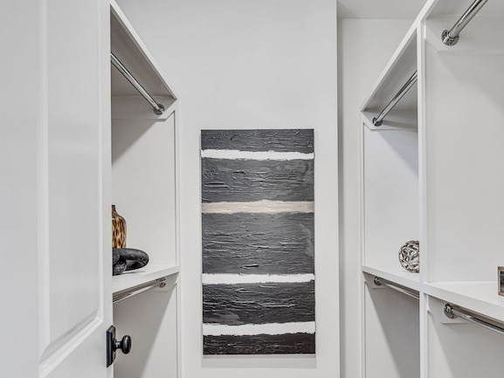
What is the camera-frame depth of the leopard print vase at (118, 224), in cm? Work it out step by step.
Edge pixels: (114, 205), (115, 248)
Actual size across the view ≈ 20.1 cm
Apparent size = √((115 - 114)² + (248 - 205)²) = 43 px
Focal length ≈ 510 px
Depth = focal length × actual size / apparent size = 510 × 20.1 / 43 = 238.4 cm
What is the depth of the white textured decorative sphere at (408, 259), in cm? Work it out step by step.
Edge pixels: (411, 240), (411, 273)
Actual size across the view ≈ 18.1 cm
Apparent size = 273 - 240 = 33 px
Depth = focal length × actual size / apparent size = 510 × 18.1 / 33 = 279.7 cm
